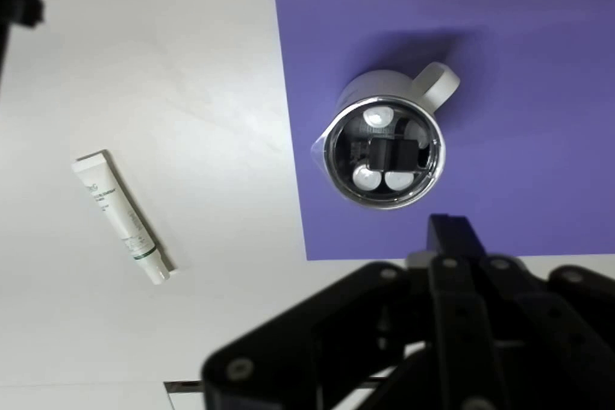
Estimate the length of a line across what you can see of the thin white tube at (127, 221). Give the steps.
Actual span ≈ 14.5 cm
Edge pixels: (85, 158), (166, 279)
Span in the image = √((166 - 85)² + (279 - 158)²) = 146 px
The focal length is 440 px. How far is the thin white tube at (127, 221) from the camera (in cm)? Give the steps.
Distance from the camera = focal length × actual span / span in the image = 440 × 14.5 / 146 = 43.7 cm
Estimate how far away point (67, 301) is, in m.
0.503
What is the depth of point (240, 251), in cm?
47.3
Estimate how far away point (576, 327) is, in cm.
9.3
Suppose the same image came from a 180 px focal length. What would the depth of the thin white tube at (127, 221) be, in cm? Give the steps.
Distance from the camera = focal length × actual span / span in the image = 180 × 14.5 / 146 = 17.9 cm
